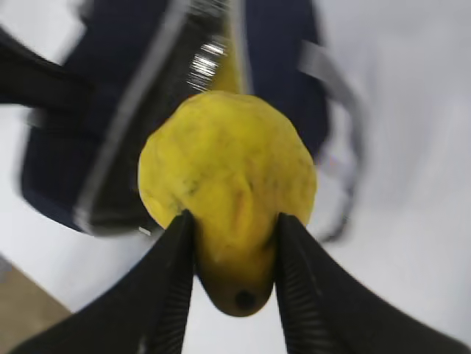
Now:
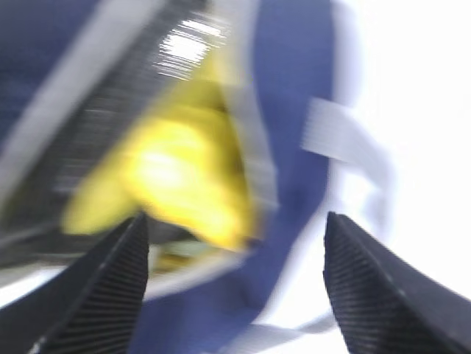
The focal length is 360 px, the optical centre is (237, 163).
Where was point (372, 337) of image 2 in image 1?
on the gripper
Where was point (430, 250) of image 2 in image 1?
[408, 193]
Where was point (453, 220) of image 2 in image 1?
[421, 166]
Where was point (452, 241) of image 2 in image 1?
[423, 183]
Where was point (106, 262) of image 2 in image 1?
on the gripper
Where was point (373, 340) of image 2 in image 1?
on the gripper
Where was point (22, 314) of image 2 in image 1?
on the gripper
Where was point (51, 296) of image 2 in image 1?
on the gripper
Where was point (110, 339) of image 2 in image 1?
on the gripper
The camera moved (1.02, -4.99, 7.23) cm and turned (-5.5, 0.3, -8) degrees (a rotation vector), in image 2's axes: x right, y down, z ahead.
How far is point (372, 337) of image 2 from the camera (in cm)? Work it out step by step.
In image 1: it moves with the camera, so can't triangulate
Depth by eye ≈ 8.4 cm
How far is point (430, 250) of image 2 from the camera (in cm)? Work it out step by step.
In image 1: (408, 193)
Lens distortion: small
Without the rotation = (408, 193) rotated by (5.5, -0.3, 8) degrees = (401, 182)
Disparity in y = 182 − 250 = -68 px
Pixels from centre = 182 − 163 = 19 px
Depth = (focal length × move down − pixels from centre × move ahead) ÷ disparity = (360 × (-4.99) − 19 × 7.23) ÷ (-68) = (-1796.4 − 137.37) ÷ (-68) = -1933.77 ÷ (-68) = 28.4 cm
